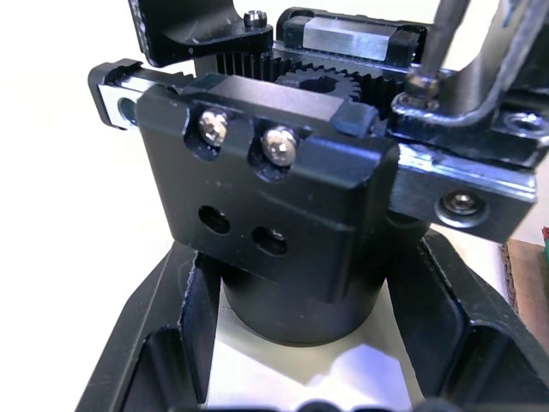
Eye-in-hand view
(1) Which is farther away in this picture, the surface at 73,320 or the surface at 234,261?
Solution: surface at 73,320
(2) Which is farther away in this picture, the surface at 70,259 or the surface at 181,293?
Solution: surface at 70,259
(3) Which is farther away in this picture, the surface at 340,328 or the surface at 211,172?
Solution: surface at 340,328
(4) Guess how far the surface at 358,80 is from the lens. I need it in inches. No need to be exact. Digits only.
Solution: 3
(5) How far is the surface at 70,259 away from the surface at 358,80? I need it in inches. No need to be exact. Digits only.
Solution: 4
